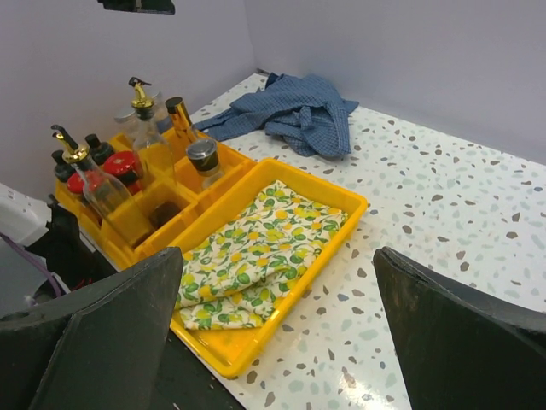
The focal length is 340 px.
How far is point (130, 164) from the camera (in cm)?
64.7
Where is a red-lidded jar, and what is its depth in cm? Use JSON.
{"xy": [120, 164], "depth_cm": 64.6}
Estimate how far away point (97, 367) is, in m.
0.083
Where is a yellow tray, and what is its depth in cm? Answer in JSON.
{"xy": [228, 350], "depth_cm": 51.5}
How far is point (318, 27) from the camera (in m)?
0.873
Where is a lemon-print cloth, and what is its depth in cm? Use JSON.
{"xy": [240, 273], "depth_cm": 54.0}
